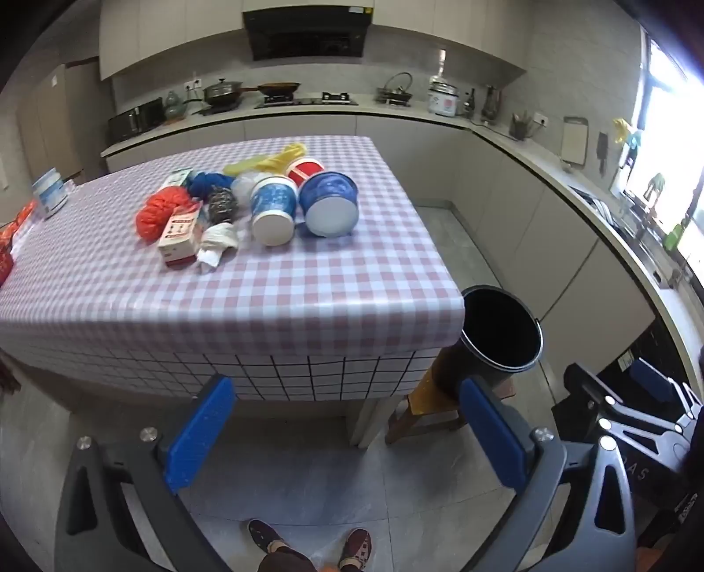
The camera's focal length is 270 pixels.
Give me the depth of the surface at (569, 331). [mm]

around 972 mm

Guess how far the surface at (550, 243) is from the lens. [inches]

around 41.9 in

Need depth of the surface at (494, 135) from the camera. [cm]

around 140.8 cm

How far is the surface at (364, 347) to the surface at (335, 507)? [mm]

around 882 mm

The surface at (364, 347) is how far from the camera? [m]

around 0.303 m

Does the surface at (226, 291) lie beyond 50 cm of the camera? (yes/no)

no

